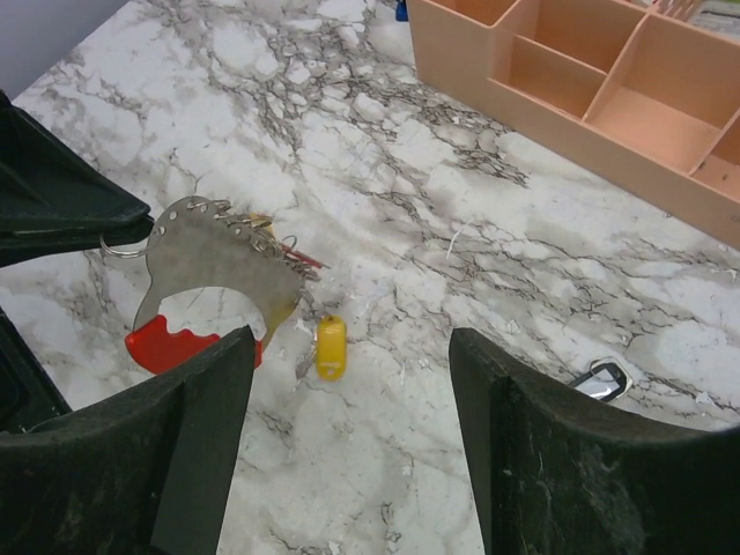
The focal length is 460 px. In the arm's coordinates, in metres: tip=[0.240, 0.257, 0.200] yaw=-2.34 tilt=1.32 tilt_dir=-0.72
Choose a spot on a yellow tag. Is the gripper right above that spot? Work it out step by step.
Yellow tag: at (332, 330)
Where the gripper would land: (412, 416)
Gap right in the picture ~ -0.053 m
Gap up in the picture ~ 0.061 m
Picture right, in the arm's axes = (cos(yaw), sin(yaw)) = (cos(-2.34), sin(-2.34)) = (-0.696, -0.718)
Picture up, in the arm's axes = (-sin(yaw), cos(yaw)) = (0.718, -0.696)
Move = gap right * picture right + gap up * picture up = -0.053 * (-0.696, -0.718) + 0.061 * (0.718, -0.696) = (0.081, -0.004) m
New position = tip + move = (0.240, 0.257) + (0.081, -0.004) = (0.321, 0.253) m
Length of the move = sqrt(0.081**2 + (-0.004)**2) = 0.081 m
Lined up (within 0.02 m)? 0.081 >= 0.02, so no
